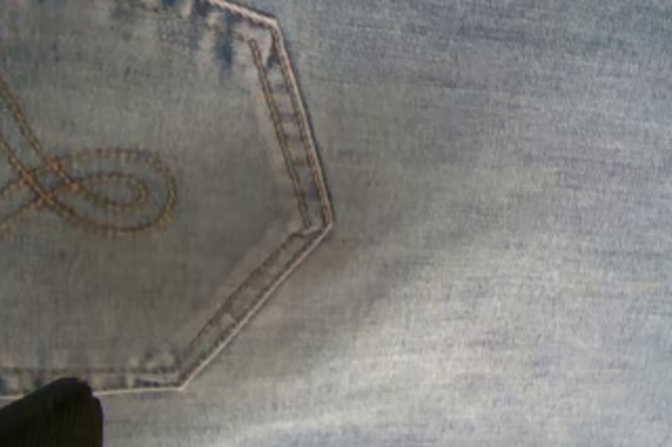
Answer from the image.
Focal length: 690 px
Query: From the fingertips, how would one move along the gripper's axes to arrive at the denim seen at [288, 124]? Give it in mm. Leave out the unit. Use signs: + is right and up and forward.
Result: -39, 1, 108
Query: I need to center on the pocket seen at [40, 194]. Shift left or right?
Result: left
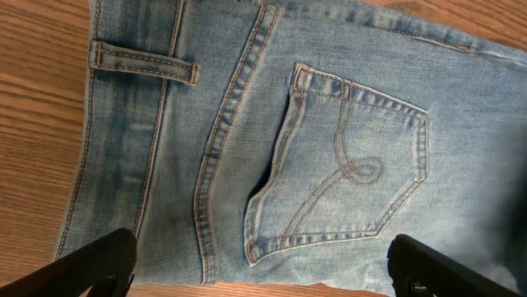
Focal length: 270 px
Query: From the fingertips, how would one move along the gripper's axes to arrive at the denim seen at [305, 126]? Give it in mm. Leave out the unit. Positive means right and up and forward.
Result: 27, 9, 92
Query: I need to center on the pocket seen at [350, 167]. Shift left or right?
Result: right
